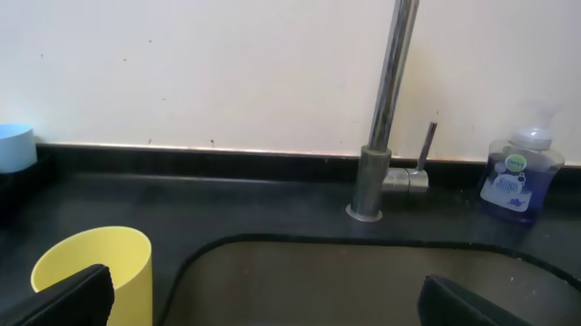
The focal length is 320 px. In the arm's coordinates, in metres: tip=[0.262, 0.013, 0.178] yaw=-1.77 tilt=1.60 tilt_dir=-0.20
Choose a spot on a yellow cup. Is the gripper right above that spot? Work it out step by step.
Yellow cup: pixel (113, 246)
Going straight down, the gripper lands: below the image
Gap right in the image ≈ -0.129 m
Gap up in the image ≈ 0.127 m
Image right, in the arm's axes = (cos(yaw), sin(yaw)) = (cos(-1.77), sin(-1.77)) = (-0.198, -0.980)
Image up, in the arm's axes = (-sin(yaw), cos(yaw)) = (0.980, -0.198)
Move = gap right × image right + gap up × image up = -0.129 × (-0.198, -0.980) + 0.127 × (0.980, -0.198) = (0.150, 0.101) m
Goal = tip + move = (0.262, 0.013) + (0.150, 0.101) = (0.412, 0.114) m
Length of the move = √(0.150² + 0.101²) = 0.181 m
Lined up (within 0.02 m)? 0.181 ≥ 0.02, so no
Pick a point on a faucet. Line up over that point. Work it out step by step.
Faucet: pixel (379, 179)
Going straight down, the gripper lands: below the image
Gap right in the image ≈ 0.131 m
Gap up in the image ≈ 0.280 m
Image right, in the arm's axes = (cos(yaw), sin(yaw)) = (cos(-1.77), sin(-1.77)) = (-0.198, -0.980)
Image up, in the arm's axes = (-sin(yaw), cos(yaw)) = (0.980, -0.198)
Move = gap right × image right + gap up × image up = 0.131 × (-0.198, -0.980) + 0.280 × (0.980, -0.198) = (0.248, -0.184) m
Goal = tip + move = (0.262, 0.013) + (0.248, -0.184) = (0.510, -0.171) m
Length of the move = √(0.248² + (-0.184)²) = 0.309 m
Lined up to begin with (within 0.02 m)? 0.309 ≥ 0.02, so no
